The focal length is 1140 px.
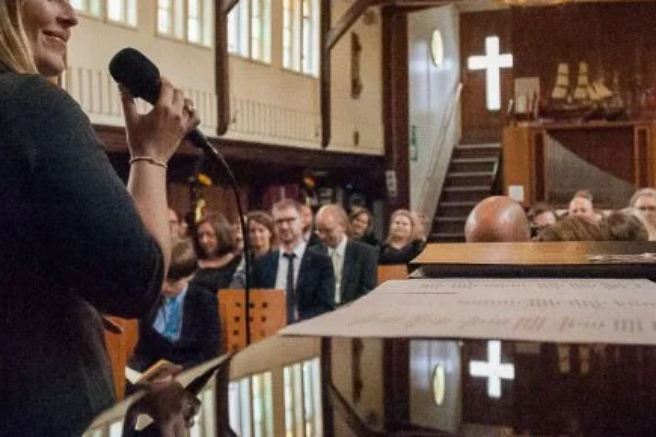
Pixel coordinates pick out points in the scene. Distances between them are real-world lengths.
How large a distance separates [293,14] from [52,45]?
15.4 meters

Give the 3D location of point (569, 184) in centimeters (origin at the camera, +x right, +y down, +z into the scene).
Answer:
(364, -51, 1710)

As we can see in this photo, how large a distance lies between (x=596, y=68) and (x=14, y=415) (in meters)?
18.9

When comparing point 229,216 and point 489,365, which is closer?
point 489,365

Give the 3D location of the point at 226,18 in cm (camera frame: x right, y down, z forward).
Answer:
(-124, -247, 1417)

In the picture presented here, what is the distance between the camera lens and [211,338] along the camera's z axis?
4.36m

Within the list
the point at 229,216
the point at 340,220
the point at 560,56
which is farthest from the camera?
the point at 560,56

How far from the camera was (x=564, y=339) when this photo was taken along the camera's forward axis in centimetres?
137

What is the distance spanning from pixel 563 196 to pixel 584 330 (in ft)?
52.2

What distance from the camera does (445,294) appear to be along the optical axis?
5.94ft

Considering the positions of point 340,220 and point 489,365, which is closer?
point 489,365

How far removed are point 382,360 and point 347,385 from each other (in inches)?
8.2

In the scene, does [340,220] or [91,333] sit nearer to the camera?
[91,333]

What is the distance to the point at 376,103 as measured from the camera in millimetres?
19527

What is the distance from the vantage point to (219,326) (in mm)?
4744

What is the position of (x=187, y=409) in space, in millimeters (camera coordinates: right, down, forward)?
(-148, 203, 1228)

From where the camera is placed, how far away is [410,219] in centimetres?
908

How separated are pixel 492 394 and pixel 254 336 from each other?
446cm

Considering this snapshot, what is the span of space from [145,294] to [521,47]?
749 inches

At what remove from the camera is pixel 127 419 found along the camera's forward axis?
118cm

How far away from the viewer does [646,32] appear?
62.7ft

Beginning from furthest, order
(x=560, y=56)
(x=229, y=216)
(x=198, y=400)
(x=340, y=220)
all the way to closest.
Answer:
(x=560, y=56), (x=229, y=216), (x=340, y=220), (x=198, y=400)

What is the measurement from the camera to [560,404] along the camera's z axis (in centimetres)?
117
